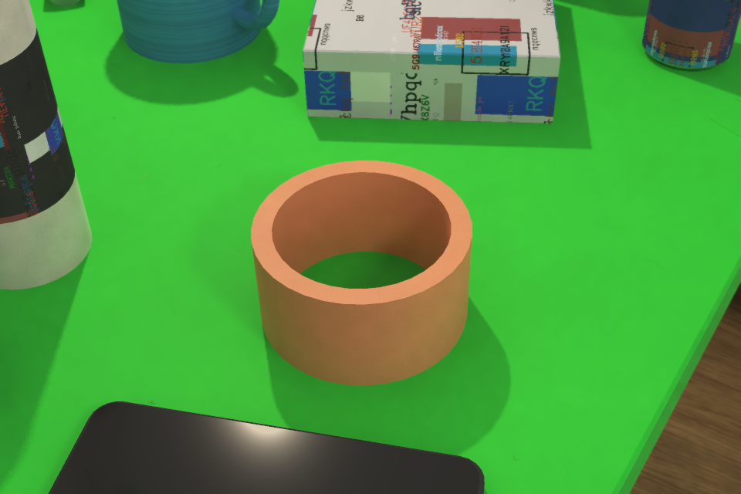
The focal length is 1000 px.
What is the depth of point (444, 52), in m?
0.54
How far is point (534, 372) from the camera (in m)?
0.42
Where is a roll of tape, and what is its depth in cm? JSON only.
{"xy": [363, 318], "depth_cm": 39.3}
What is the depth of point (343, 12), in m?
0.57
